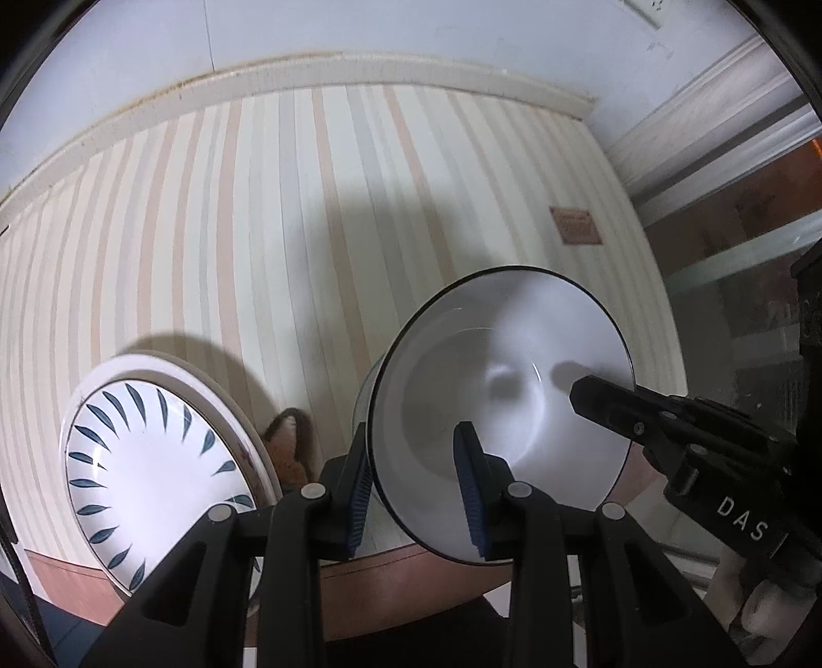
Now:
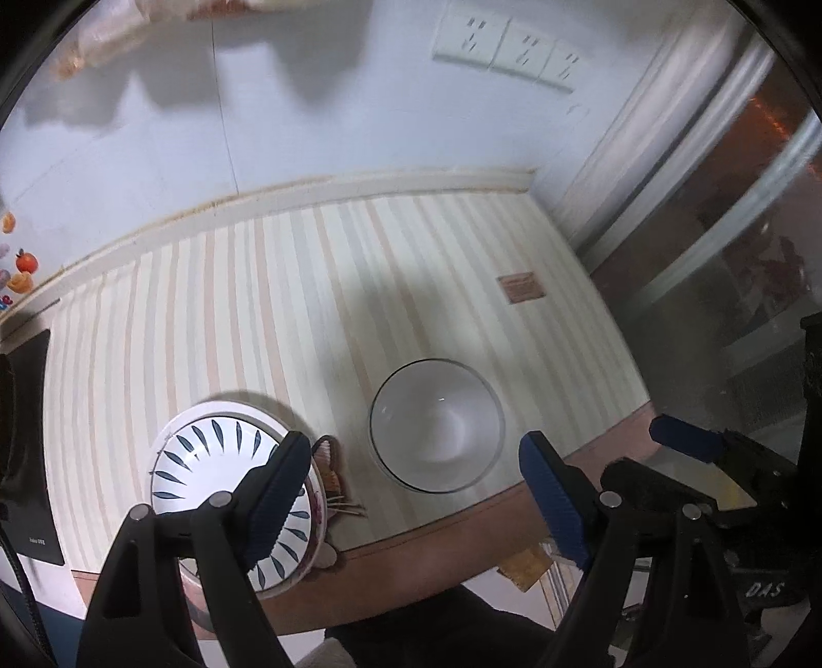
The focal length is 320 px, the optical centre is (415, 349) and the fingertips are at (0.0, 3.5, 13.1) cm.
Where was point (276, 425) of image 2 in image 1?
[211, 396]
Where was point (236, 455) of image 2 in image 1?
[162, 435]
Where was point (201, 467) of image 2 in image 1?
[121, 448]
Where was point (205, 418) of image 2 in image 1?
[120, 380]
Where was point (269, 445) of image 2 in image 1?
[203, 428]
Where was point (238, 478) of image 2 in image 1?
[167, 468]
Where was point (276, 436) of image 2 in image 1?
[209, 416]
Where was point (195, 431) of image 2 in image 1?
[109, 399]
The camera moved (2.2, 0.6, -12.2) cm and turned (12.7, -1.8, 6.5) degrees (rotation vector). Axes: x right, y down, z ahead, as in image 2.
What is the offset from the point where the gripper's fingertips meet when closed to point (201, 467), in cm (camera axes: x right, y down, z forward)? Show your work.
Same point in image 1: (121, 448)
Lens distortion: too large to triangulate
Depth ≈ 25.4 cm
Right of the camera ≈ -21.8 cm
Down from the camera ≈ 12.0 cm
From the fingertips = (right, down, depth) - fingertips = (-21.8, 12.0, 25.4) - (0.0, 3.5, 13.1) = (-21.8, 8.5, 12.3) cm
Between the fingers? no
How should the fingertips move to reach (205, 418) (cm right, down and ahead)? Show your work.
Same point in image 1: (120, 380)
Lens distortion: too large to triangulate
Depth ≈ 25.5 cm
Right of the camera ≈ -20.3 cm
Down from the camera ≈ 6.6 cm
From the fingertips = (right, down, depth) - fingertips = (-20.3, 6.6, 25.5) - (0.0, 3.5, 13.1) = (-20.3, 3.1, 12.4) cm
Between the fingers? no
